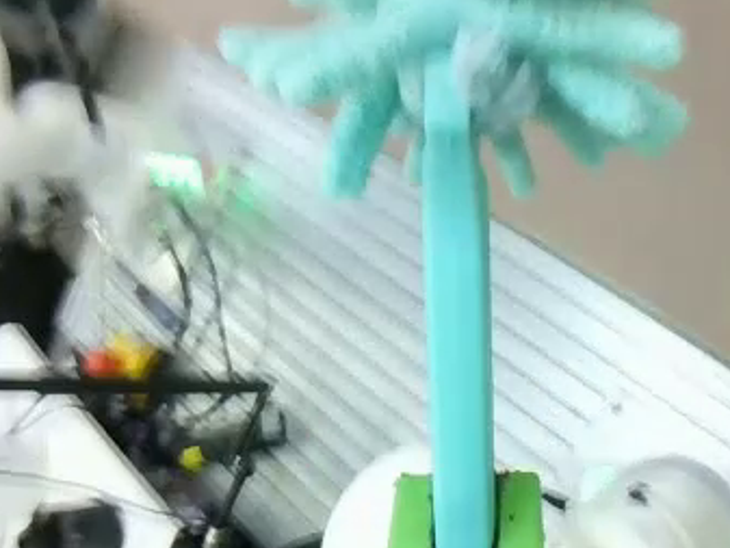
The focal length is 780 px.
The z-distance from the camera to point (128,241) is 1054 mm.
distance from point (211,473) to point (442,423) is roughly 906 mm
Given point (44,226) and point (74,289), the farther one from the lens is point (44,226).
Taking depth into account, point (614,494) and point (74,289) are 955 mm apart.
